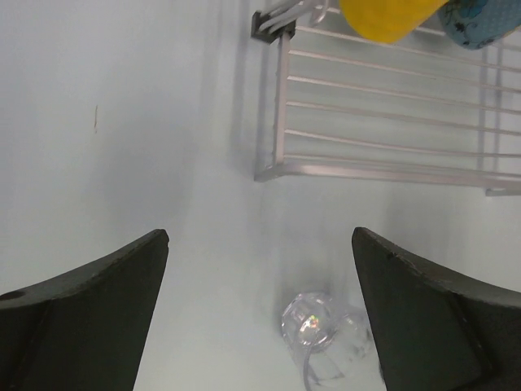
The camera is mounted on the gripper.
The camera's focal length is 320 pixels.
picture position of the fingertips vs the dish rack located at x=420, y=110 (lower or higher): lower
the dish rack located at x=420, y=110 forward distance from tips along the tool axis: 9.2 inches
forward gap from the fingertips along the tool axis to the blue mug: 9.2 inches
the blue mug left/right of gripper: right
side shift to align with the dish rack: right: 7.4 inches
